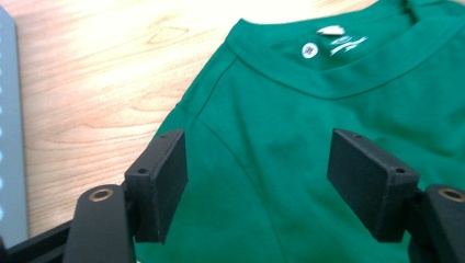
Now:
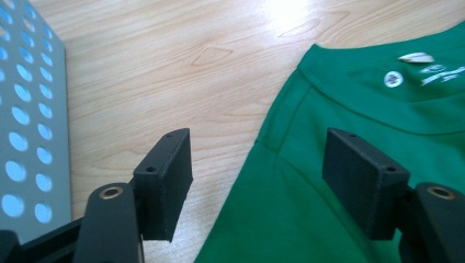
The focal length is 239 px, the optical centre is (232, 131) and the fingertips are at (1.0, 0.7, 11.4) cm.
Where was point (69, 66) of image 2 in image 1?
[21, 43]
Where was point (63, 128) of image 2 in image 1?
[15, 106]
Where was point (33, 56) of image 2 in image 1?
out of view
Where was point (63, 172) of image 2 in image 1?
[16, 147]
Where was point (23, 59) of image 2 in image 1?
out of view
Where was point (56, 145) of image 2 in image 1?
[8, 120]
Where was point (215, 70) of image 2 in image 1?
[171, 48]
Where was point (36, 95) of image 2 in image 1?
out of view
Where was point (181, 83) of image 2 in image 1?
[137, 61]
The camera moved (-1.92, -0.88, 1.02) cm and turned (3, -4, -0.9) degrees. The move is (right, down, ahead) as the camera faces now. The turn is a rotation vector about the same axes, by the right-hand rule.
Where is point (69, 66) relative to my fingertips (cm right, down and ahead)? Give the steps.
Match in image 1: (21, 43)
Lens distortion: small
With the camera's turn undone = (21, 43) rotated by (-3, 4, 0.9) degrees = (53, 58)
Parallax in x = 53 - 69 = -16 px
Pixels from centre = 53 - 232 = -179 px
Depth = (focal length · move right - pixels from centre · move ahead) / parallax = (239 · (-1.92) - (-179) · 1.02) / (-16) = (-458.88 - (-182.58)) / (-16) = -276.3 / (-16) = 17.3 cm
Right of the camera ≈ -12.0 cm
Down from the camera ≈ -4.8 cm
Offset = (right, down, depth) - fingertips = (-12.0, -4.8, 17.3) - (1.0, 0.7, 11.4) = (-13.0, -5.5, 5.9) cm
Is that point where the fingertips would close? no
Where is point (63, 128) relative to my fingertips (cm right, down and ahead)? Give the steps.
Match in image 1: (15, 106)
Lens distortion: small
With the camera's turn undone = (15, 106) rotated by (-3, 4, 0.9) degrees = (45, 117)
Parallax in x = 45 - 63 = -18 px
Pixels from centre = 45 - 232 = -187 px
Depth = (focal length · move right - pixels from centre · move ahead) / parallax = (239 · (-1.92) - (-187) · 1.02) / (-18) = (-458.88 - (-190.74)) / (-18) = -268.14 / (-18) = 14.9 cm
Right of the camera ≈ -10.7 cm
Down from the camera ≈ -0.2 cm
Offset = (right, down, depth) - fingertips = (-10.7, -0.2, 14.9) - (1.0, 0.7, 11.4) = (-11.7, -0.9, 3.5) cm
Is that point where the fingertips would close? no
